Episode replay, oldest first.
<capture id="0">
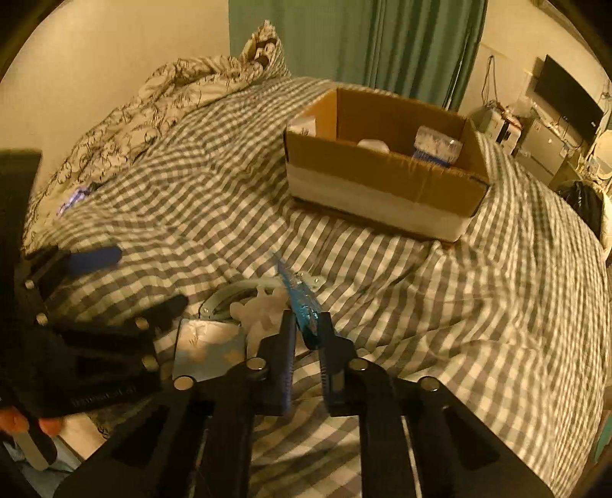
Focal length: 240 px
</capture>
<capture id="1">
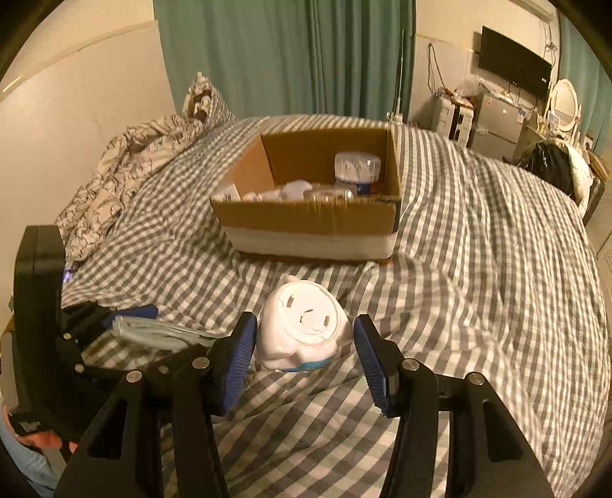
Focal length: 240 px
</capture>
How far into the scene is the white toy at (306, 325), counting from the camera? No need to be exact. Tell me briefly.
About 11 centimetres from the camera.
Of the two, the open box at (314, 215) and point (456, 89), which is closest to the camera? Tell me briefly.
Looks like the open box at (314, 215).
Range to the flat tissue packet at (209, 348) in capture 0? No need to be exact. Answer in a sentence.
The flat tissue packet at (209, 348) in capture 0 sits about 15 centimetres away.
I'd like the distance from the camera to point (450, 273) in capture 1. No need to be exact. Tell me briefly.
Looks like 27 centimetres.
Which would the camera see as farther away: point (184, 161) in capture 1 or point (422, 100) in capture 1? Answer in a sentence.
I'd go with point (422, 100) in capture 1.
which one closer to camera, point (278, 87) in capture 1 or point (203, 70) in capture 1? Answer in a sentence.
Point (203, 70) in capture 1 sits closer.
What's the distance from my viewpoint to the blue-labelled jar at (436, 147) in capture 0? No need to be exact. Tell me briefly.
Estimated at 24 centimetres.
